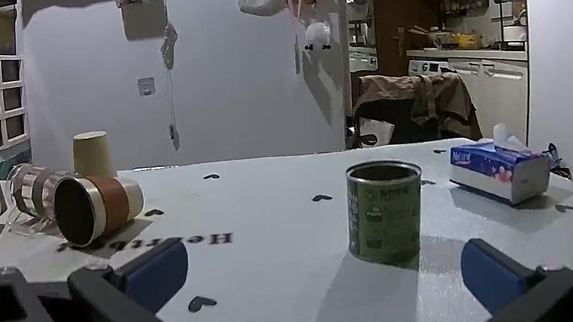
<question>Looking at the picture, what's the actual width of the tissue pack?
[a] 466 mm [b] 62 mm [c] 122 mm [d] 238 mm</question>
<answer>b</answer>
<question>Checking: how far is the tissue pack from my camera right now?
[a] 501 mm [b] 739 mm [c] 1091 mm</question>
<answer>a</answer>
